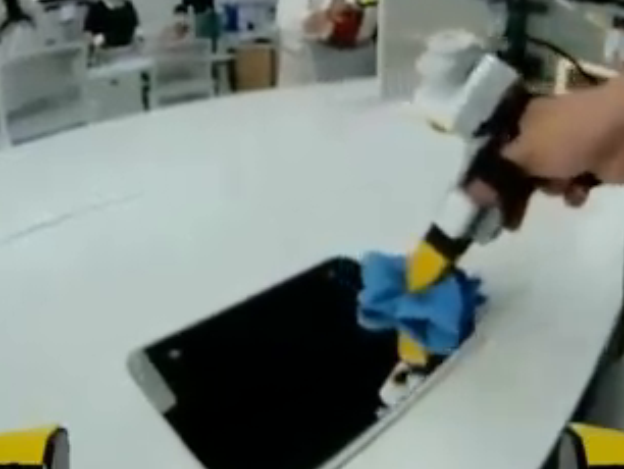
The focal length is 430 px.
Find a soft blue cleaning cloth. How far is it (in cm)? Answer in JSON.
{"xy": [435, 315], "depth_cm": 31.4}
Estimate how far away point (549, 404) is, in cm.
25.1
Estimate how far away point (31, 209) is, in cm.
56.3
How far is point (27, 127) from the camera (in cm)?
169.2
